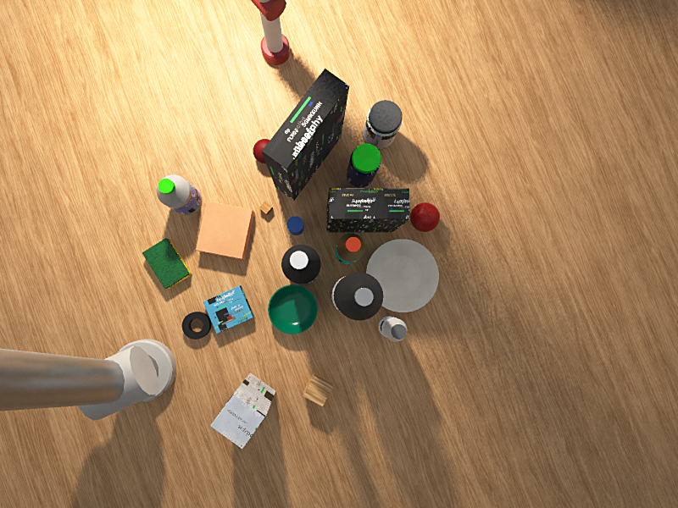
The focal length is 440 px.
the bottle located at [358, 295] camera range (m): 0.722
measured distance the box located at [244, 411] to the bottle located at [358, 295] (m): 0.306
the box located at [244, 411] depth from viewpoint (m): 0.797
